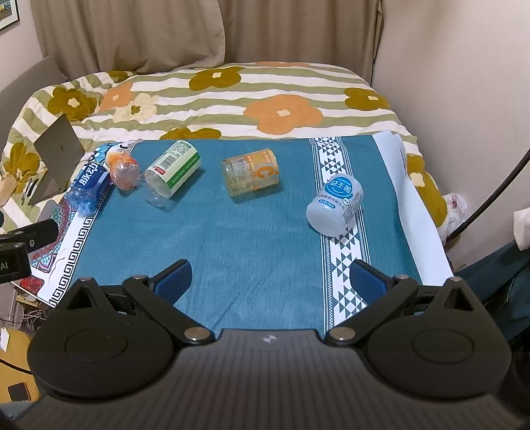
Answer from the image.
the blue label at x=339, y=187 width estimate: 3.9 centimeters
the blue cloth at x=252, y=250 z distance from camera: 33.8 centimeters
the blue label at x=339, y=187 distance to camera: 32.8 centimeters
